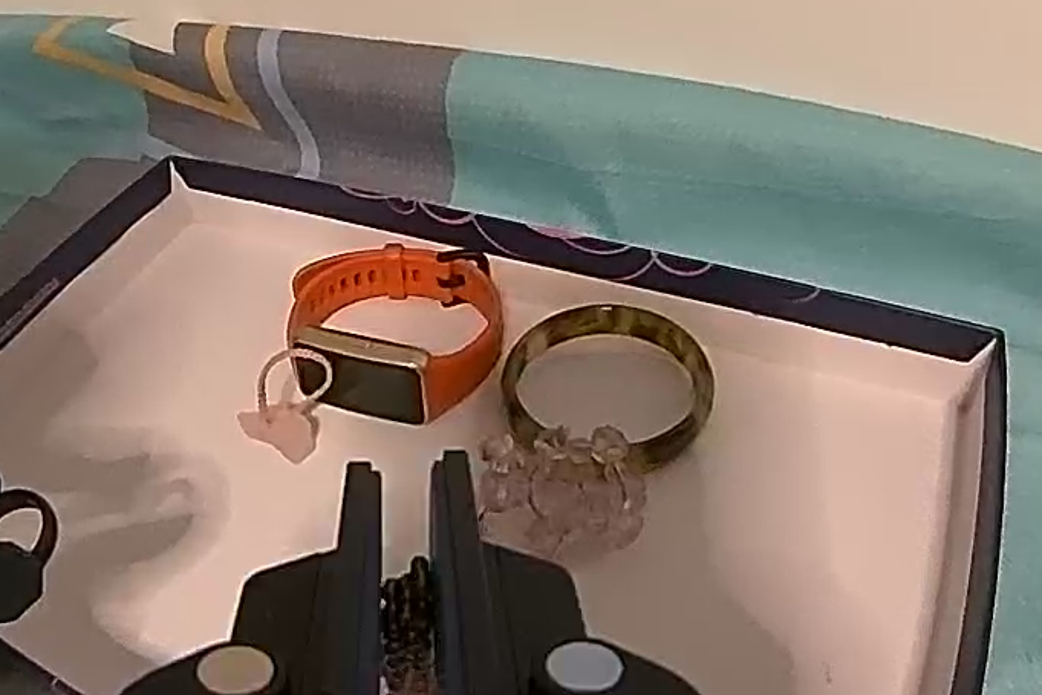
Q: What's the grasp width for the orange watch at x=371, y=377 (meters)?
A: 0.069
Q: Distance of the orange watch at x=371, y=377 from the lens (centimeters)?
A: 26.5
